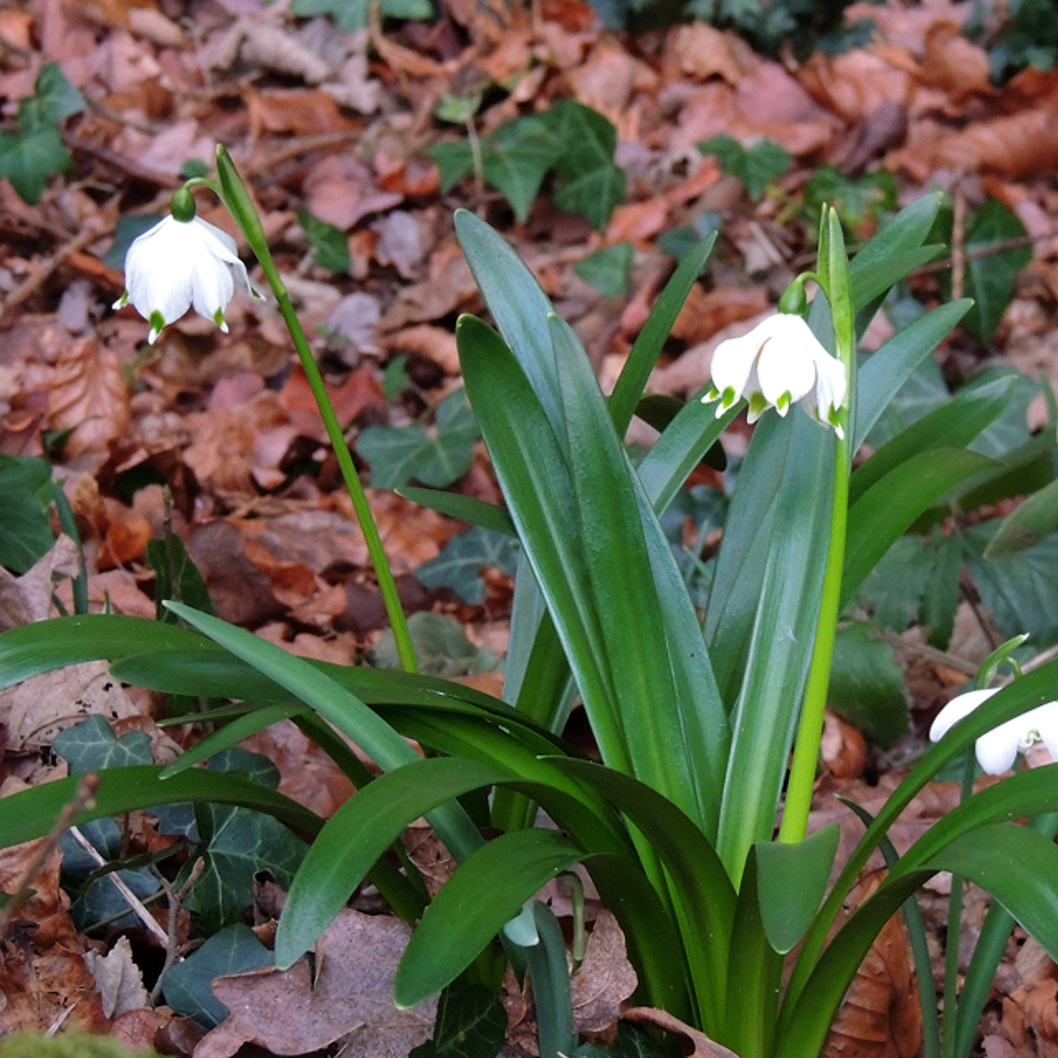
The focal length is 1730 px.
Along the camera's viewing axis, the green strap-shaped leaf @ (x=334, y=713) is 33 centimeters out.
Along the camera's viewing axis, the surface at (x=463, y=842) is 35 centimeters out.
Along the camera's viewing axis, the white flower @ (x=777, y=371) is 32 centimeters out.
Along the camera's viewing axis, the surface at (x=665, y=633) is 36 centimeters out.
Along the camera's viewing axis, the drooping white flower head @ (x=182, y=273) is 36 centimeters out.
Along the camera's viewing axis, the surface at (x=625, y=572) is 36 centimeters out.
